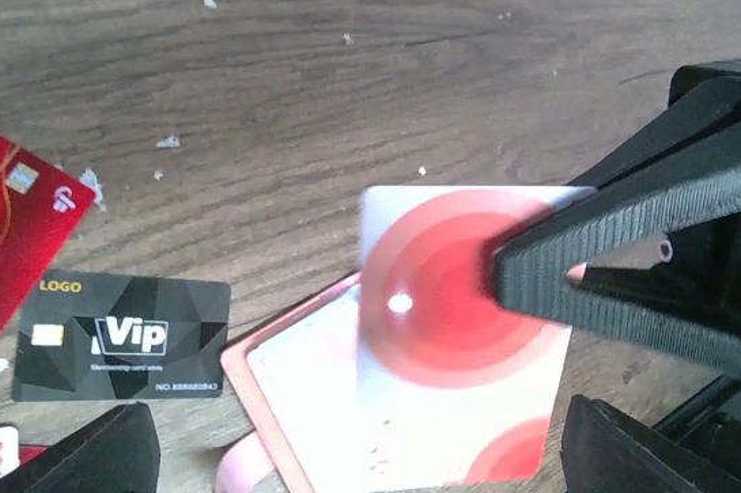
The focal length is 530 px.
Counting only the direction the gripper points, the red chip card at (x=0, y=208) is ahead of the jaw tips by 12.9 cm.
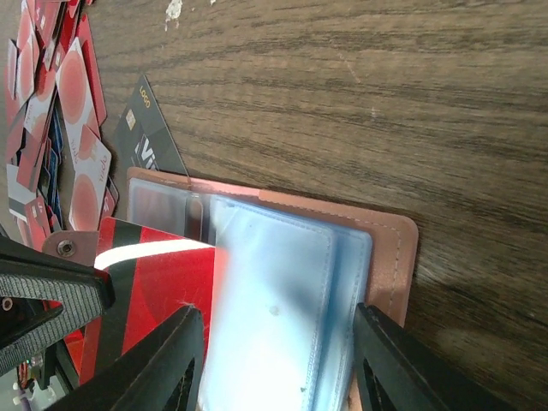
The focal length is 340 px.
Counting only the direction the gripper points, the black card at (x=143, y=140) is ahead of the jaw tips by 11.4 cm.
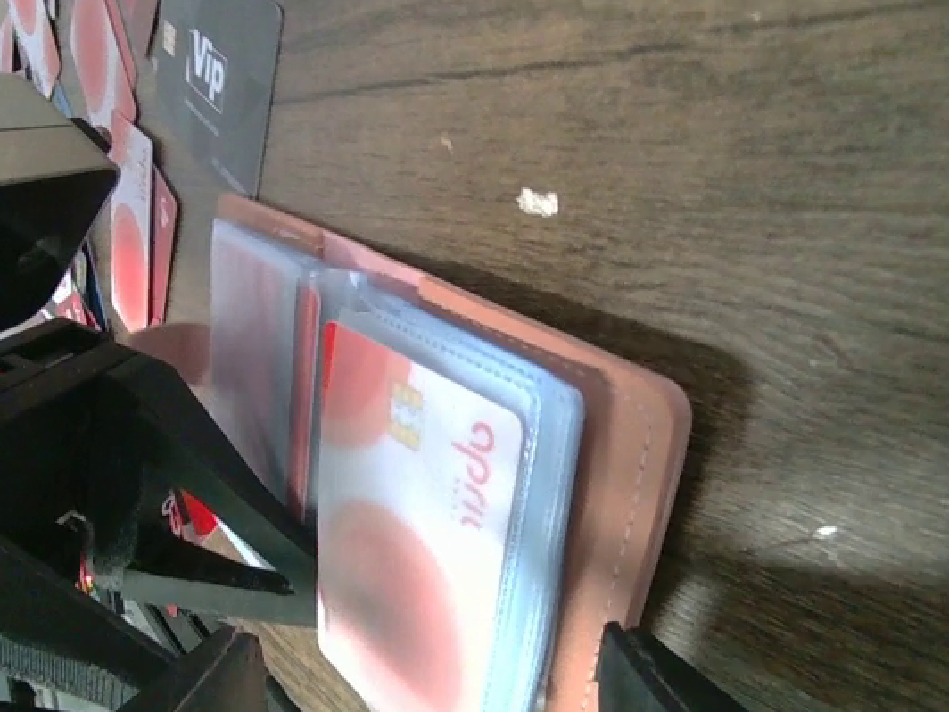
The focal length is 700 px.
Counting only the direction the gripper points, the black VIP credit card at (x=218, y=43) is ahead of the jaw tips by 14.6 cm.
